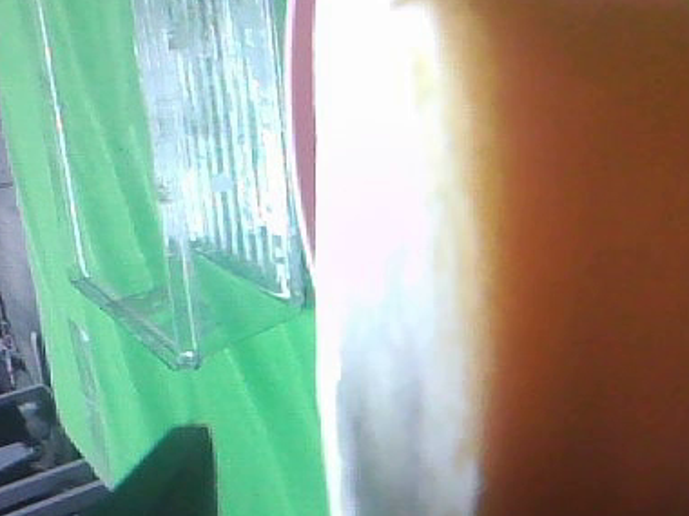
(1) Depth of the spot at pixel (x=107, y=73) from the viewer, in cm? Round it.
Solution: Maybe 45 centimetres.
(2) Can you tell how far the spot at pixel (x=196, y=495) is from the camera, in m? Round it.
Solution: Close to 0.11 metres.
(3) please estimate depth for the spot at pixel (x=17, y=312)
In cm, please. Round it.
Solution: Roughly 374 centimetres.
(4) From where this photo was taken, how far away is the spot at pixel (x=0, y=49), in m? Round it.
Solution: Somewhere near 0.62 metres.
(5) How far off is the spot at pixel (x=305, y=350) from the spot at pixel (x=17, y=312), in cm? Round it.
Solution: It's about 366 centimetres.
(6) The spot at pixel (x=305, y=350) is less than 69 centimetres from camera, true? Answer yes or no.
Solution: Yes.
